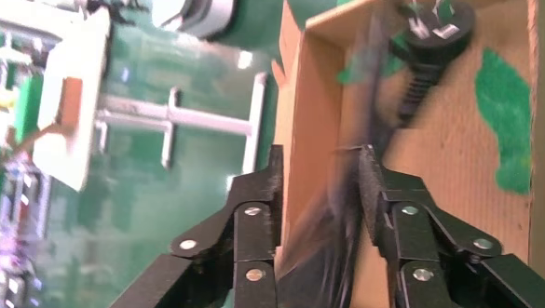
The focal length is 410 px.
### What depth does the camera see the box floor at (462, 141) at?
27.1 centimeters

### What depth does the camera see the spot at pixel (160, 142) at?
263.4 centimeters

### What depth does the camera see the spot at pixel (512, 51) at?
24.8 centimeters

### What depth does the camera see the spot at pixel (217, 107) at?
213.1 centimeters

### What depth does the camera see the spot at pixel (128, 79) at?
321.8 centimeters

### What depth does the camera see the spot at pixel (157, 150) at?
265.7 centimeters

